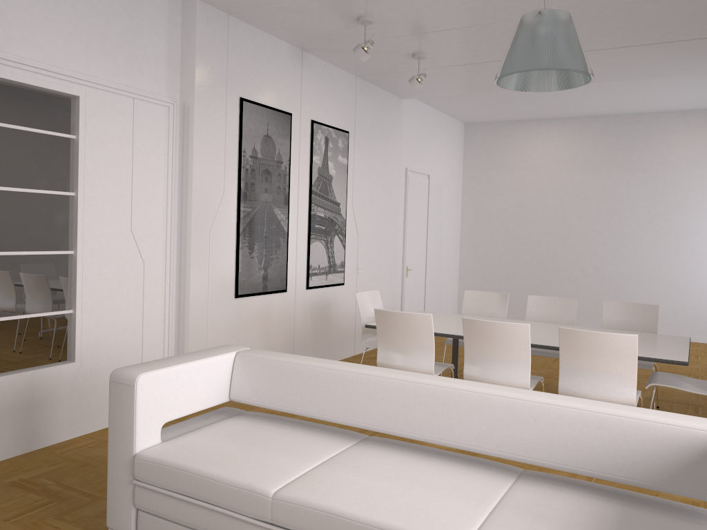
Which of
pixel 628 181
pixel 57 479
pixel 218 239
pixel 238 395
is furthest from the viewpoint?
pixel 628 181

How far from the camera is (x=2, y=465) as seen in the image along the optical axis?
376cm

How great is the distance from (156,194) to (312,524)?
3305mm

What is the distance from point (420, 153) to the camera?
9324 mm

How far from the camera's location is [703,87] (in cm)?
786

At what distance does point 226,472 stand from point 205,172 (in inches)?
122

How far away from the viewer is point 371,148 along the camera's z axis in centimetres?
757

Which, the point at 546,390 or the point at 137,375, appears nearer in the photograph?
the point at 137,375

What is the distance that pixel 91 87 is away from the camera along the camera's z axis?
4.27 meters

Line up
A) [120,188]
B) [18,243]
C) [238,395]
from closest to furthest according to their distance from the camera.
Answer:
1. [238,395]
2. [18,243]
3. [120,188]

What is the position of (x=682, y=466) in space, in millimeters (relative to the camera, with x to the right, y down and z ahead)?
(1174, 767, 2185)

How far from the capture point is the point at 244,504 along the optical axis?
7.75 feet

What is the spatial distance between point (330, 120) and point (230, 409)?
409 cm

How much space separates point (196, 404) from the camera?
9.83 feet

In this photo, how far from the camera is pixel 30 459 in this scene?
387cm

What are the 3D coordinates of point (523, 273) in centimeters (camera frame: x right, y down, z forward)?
(290, 37, 1049)

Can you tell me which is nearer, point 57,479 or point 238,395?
point 238,395

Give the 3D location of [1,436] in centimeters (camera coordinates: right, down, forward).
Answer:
(-220, 115, 383)

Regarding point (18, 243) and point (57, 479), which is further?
point (18, 243)

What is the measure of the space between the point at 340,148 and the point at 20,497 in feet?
15.3

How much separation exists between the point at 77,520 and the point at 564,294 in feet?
28.3

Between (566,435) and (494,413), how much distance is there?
0.96 feet

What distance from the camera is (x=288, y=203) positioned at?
6.10 meters
